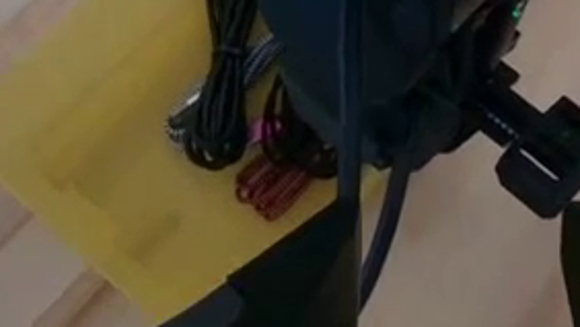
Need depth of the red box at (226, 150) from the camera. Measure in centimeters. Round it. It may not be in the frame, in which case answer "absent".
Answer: absent
Tell me the distance from the viewpoint to the shallow yellow tray at (97, 136). Measure in centimeters. Round it. It may not be in the frame, in which case answer "absent".
Answer: Approximately 42 cm
